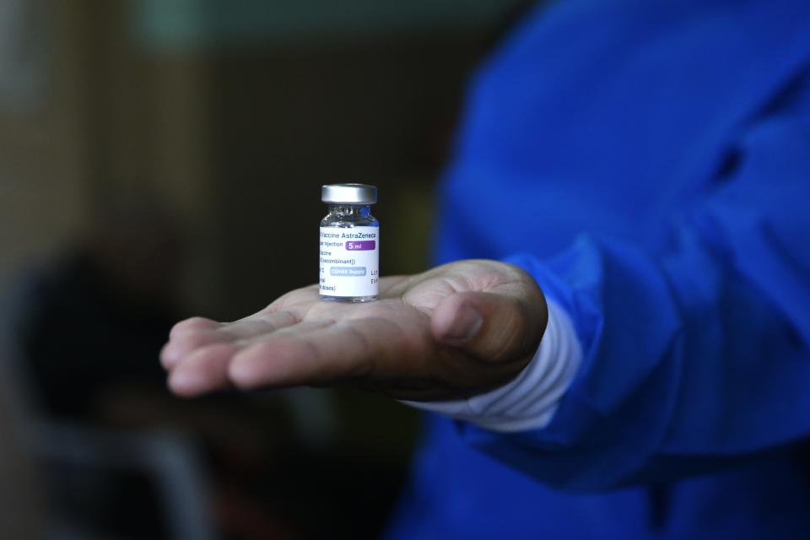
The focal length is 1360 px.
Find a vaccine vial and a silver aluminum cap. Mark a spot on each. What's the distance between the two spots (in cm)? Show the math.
Vaccine vial: at (349, 244), depth ≈ 49.7 cm
Silver aluminum cap: at (348, 194), depth ≈ 49.9 cm
Difference in the image plane ≈ 1.8 cm
Depth difference = 49.9 - 49.7 = 0.2 cm
Distance = √(difference in the image plane² + depth difference²) = √(1.8² + 0.2²) = 1.8 cm
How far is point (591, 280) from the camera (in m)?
0.50
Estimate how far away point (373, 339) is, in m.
0.42
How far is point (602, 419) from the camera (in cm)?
49.9
